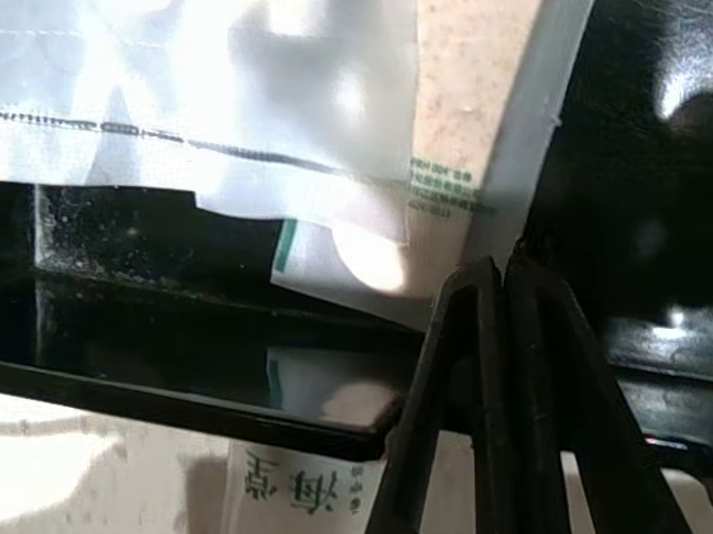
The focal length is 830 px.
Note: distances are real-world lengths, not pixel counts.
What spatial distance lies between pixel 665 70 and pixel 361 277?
6.3cm

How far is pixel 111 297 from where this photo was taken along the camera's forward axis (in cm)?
15.9

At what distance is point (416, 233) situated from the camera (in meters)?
0.147

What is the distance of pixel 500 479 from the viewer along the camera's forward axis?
0.285ft

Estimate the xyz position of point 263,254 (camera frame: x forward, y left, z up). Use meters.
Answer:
(0.157, 0.017, 0.002)

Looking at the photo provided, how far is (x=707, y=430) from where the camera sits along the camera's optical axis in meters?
0.129

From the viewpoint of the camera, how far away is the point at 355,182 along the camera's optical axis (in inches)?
5.73

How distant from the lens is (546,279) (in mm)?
121

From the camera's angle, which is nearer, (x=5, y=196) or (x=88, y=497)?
(x=5, y=196)

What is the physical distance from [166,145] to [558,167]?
0.222 feet

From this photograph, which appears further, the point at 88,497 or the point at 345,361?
the point at 88,497

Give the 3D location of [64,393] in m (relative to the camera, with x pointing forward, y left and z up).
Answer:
(0.129, 0.044, -0.019)

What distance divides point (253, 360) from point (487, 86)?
0.060 m

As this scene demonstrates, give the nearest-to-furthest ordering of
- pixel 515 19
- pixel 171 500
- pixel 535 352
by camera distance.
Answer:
1. pixel 535 352
2. pixel 515 19
3. pixel 171 500

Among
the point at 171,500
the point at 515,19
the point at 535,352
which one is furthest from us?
the point at 171,500

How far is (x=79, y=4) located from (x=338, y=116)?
4.6 centimetres

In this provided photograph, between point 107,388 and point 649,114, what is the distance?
0.318ft

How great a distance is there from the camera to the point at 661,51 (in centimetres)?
13.4

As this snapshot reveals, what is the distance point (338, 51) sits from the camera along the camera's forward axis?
0.138 metres

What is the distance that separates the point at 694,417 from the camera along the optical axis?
133 millimetres

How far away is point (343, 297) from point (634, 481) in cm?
7.7

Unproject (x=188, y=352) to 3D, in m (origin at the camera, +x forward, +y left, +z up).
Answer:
(0.141, 0.028, -0.014)

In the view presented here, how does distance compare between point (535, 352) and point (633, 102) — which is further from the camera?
point (633, 102)
